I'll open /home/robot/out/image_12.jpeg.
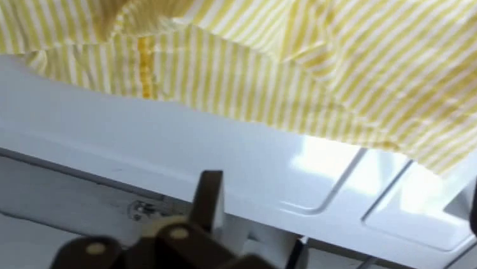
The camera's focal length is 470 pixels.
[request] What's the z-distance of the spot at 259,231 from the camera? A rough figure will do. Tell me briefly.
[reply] Estimated at 65 cm.
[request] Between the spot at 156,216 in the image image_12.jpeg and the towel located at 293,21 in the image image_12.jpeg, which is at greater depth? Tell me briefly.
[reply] The spot at 156,216 in the image image_12.jpeg, it's more distant.
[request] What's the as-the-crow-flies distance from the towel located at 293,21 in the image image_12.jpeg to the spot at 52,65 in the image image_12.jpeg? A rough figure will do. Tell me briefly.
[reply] Estimated: 19 cm.
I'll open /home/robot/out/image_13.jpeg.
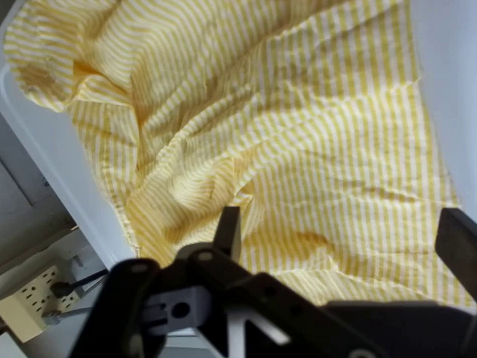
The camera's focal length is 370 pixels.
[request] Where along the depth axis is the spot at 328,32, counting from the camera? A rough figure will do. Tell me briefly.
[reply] Around 25 cm.
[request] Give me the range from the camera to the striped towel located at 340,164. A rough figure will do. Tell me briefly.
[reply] The striped towel located at 340,164 sits about 31 cm away.
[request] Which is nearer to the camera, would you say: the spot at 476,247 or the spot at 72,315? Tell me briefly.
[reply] Going with the spot at 476,247.
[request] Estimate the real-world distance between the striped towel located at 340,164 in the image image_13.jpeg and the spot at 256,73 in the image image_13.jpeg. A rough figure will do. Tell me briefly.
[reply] I'd say 10 cm.
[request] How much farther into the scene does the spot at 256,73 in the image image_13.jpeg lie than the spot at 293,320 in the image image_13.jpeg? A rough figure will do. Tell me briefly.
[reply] Roughly 20 cm.
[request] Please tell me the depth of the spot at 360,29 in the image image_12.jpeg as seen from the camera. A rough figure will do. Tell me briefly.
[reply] It's 26 cm away.
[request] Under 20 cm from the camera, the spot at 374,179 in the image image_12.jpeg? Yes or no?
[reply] No
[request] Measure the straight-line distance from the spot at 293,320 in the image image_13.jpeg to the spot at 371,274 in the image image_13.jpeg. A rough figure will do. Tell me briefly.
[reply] It's about 29 cm.
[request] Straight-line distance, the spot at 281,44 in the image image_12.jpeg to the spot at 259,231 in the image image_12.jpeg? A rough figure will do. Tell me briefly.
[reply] Around 42 cm, point to point.
